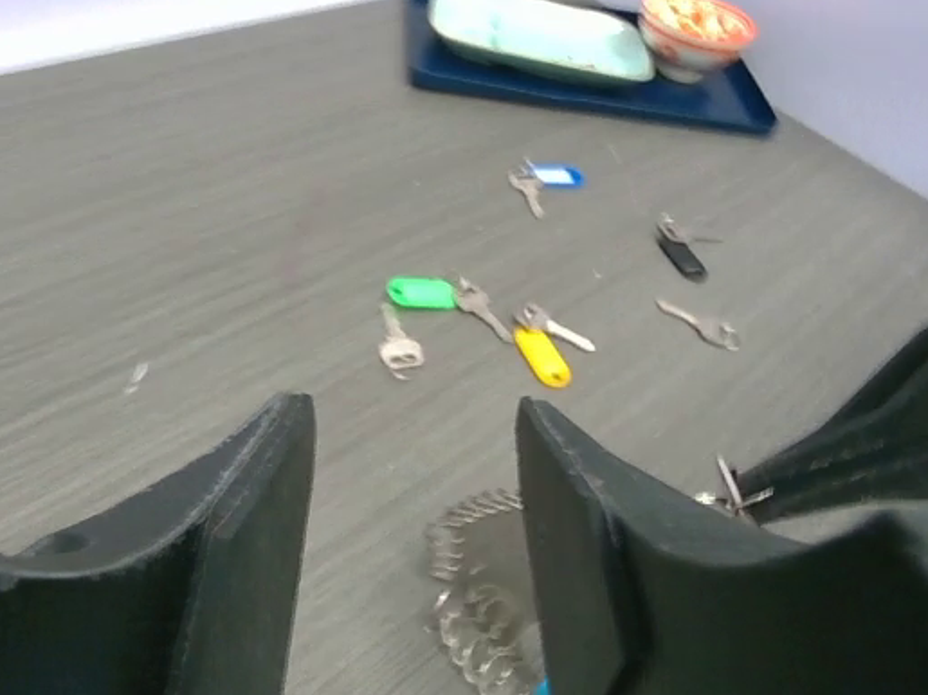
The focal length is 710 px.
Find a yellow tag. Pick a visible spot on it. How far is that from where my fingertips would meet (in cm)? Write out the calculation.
Where the fingertips would meet: at (414, 412), depth ≈ 14.9 cm
Yellow tag: at (534, 344), depth ≈ 43.9 cm
Ahead = object depth − fingertip depth = 43.9 − 14.9 = 29.0 cm
Right of the fingertips ≈ 6.8 cm
Down from the fingertips ≈ -0.6 cm
Distance = √(ahead² + right² + down²) = √(29.0² + 6.8² + (-0.6)²) = 29.8 cm
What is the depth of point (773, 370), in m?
0.465
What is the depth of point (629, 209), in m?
0.558
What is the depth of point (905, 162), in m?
0.676
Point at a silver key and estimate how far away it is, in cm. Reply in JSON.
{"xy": [714, 332], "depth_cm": 47.7}
